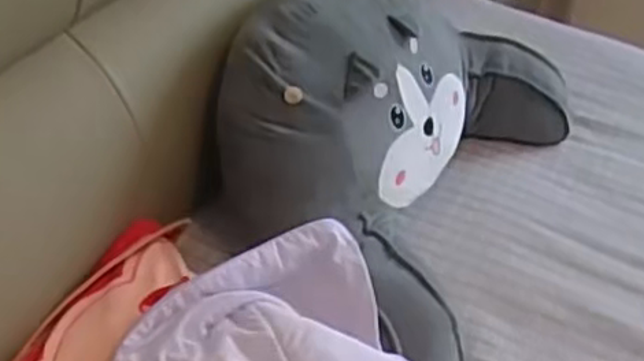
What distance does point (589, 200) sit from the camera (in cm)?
127.3

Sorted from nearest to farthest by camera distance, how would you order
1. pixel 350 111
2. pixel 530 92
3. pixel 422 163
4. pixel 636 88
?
pixel 350 111, pixel 422 163, pixel 530 92, pixel 636 88

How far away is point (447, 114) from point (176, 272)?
18.35 inches

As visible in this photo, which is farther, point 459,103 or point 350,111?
point 459,103

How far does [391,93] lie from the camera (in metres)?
1.091

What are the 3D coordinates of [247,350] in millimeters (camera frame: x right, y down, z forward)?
(-73, 167, 853)

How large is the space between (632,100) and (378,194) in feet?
2.010

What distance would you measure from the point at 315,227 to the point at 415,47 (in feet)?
1.034

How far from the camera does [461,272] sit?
1129 millimetres

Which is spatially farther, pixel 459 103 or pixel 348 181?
pixel 459 103

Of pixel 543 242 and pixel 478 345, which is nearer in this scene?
pixel 478 345

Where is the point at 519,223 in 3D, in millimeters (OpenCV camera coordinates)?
(276, 60, 1217)

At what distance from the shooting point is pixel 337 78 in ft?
3.331

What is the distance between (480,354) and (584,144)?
1.592 ft

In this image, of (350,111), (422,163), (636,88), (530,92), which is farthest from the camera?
(636,88)

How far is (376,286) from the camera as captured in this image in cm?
95.5

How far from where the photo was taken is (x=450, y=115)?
3.991ft

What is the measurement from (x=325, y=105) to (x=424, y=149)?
0.197 meters

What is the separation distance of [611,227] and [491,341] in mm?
299

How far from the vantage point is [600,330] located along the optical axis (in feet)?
3.500

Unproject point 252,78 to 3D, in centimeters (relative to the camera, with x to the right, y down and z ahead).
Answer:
(-7.9, -11.7, 99.3)

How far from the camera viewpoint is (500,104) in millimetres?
1303

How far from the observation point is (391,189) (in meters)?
1.081
